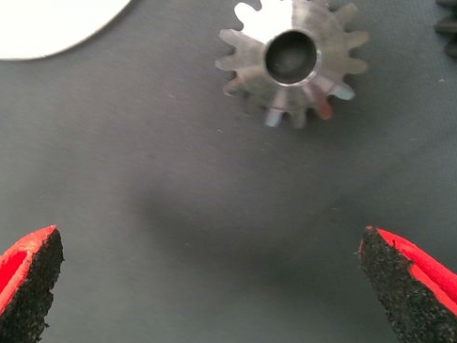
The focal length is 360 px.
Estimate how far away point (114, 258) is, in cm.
16.8
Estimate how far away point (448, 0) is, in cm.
10.8
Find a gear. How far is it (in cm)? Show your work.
Pixel: (291, 60)
Endpoints: (236, 7), (353, 96)
Size in the image = sqrt((353 - 236)^2 + (96 - 7)^2) = 147 px
Actual size: about 4.8 cm
Depth = focal length * actual size / size in the image = 360 * 4.8 / 147 = 11.8 cm
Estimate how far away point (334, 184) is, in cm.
13.7
